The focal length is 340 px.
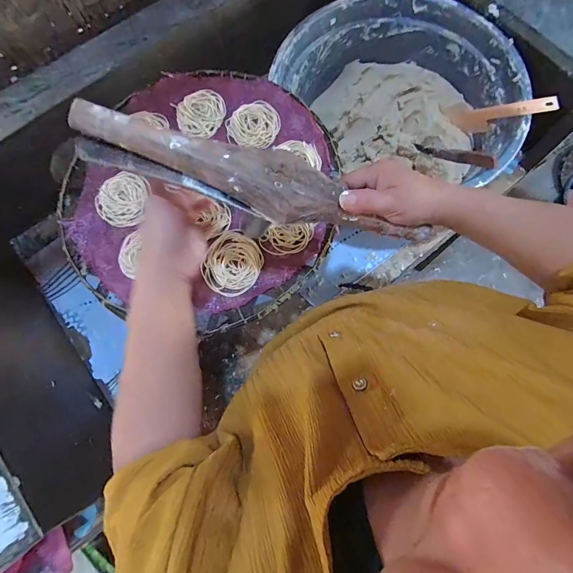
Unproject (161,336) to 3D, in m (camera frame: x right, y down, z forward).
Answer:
(-0.114, 0.045, 0.327)

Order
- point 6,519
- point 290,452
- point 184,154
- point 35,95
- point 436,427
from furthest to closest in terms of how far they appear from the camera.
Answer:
point 35,95
point 6,519
point 184,154
point 290,452
point 436,427

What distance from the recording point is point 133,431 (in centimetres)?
32.3

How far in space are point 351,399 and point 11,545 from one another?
383mm

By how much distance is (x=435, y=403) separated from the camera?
232mm

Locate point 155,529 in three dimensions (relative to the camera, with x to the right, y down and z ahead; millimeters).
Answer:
(-81, 152, 227)

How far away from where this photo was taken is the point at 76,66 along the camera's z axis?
0.677 meters

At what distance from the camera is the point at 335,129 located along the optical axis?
2.316ft

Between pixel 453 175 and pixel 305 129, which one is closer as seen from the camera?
pixel 305 129

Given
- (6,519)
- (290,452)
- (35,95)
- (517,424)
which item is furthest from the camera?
(35,95)

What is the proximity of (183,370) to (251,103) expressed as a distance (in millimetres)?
386

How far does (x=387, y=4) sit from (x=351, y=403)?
0.706 meters

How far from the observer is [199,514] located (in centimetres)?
23.2

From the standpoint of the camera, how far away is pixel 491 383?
0.714 feet

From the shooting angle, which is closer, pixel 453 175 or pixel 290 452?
pixel 290 452

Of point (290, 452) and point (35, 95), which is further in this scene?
point (35, 95)

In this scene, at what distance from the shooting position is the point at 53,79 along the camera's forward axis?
26.56 inches

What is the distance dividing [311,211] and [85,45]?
70.2 centimetres

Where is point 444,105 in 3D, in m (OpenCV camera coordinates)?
(0.311, -0.355, 0.634)

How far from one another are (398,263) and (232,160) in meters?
0.446

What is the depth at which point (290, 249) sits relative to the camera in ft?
1.461

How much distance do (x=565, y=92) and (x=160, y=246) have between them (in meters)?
0.683

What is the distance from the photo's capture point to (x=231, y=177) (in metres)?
0.287
